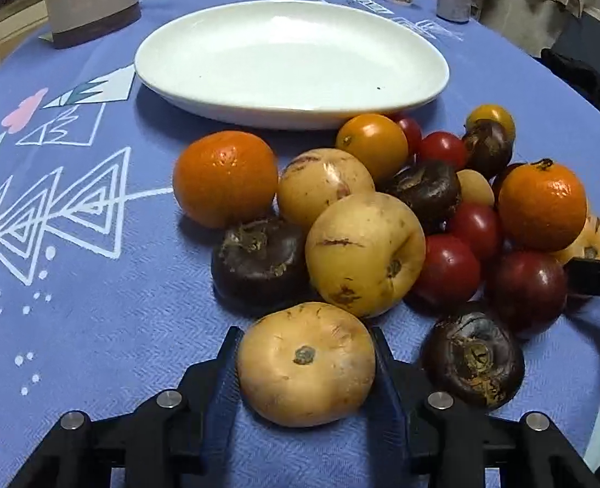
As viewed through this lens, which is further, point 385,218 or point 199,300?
point 199,300

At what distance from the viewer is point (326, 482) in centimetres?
9.4

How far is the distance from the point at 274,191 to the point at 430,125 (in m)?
0.15

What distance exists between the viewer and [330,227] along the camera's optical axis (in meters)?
0.11

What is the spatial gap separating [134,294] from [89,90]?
0.792 feet

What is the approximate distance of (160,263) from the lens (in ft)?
0.48

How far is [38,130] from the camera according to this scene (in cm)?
21.5

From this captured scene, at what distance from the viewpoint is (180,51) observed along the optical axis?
10.11 inches

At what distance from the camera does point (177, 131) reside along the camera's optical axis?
0.21 m

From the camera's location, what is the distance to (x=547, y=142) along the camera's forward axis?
0.24 m

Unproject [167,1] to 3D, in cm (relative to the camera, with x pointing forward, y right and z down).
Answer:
(45.0, -23.6, -43.0)

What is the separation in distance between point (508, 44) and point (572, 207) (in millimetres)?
526

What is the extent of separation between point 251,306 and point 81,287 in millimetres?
86

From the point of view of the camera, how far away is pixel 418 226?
116mm

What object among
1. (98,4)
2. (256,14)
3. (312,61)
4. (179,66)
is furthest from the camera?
(98,4)

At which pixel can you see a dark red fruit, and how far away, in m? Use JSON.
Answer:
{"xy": [526, 290], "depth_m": 0.112}

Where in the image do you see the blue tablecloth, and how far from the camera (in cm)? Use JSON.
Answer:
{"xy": [30, 293], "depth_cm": 12.9}

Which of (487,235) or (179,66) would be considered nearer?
(487,235)

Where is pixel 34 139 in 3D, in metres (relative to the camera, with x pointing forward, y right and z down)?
(0.207, -0.221, -0.088)

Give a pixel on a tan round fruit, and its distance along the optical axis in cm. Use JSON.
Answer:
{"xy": [305, 364], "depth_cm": 9.5}

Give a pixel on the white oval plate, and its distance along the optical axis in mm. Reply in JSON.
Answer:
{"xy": [288, 60], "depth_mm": 267}
